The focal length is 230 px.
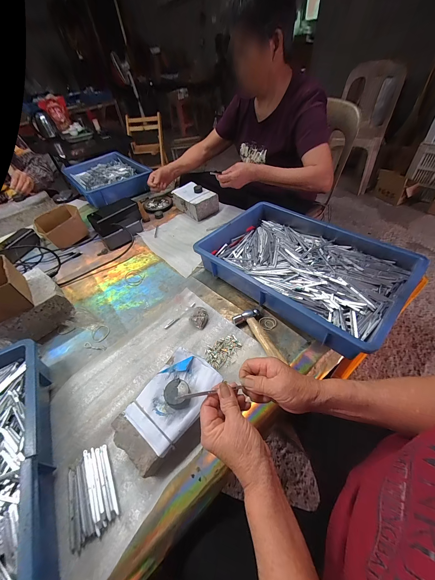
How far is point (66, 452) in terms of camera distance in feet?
1.117

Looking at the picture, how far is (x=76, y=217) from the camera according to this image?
0.692 metres

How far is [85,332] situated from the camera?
494mm

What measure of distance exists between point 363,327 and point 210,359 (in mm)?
287

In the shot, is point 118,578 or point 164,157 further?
point 164,157

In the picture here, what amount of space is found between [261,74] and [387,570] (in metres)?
0.928

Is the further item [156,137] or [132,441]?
[156,137]

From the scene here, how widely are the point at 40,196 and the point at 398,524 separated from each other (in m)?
1.207

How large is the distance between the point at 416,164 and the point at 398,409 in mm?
1700

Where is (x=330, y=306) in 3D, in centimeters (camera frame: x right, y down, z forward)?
(21.9, 3.1, 43.6)

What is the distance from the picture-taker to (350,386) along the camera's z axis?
29.7cm

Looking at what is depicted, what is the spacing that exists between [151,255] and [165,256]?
5.6 centimetres

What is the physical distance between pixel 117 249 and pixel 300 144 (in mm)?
673

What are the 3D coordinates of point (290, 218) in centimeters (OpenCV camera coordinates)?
(20.2, -19.9, 62.6)

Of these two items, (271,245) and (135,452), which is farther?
(271,245)

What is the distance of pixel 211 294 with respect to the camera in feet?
1.804

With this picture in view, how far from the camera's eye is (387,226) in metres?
1.388

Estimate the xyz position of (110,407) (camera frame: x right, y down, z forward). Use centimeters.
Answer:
(-18.0, 19.7, 37.8)

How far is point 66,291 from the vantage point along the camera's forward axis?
59.2cm

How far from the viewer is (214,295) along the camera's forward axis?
1.793 feet

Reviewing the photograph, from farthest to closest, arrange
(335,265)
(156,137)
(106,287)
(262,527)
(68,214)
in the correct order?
(156,137) → (68,214) → (106,287) → (335,265) → (262,527)

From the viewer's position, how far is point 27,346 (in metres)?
0.399

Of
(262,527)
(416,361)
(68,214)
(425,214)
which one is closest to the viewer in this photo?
(262,527)
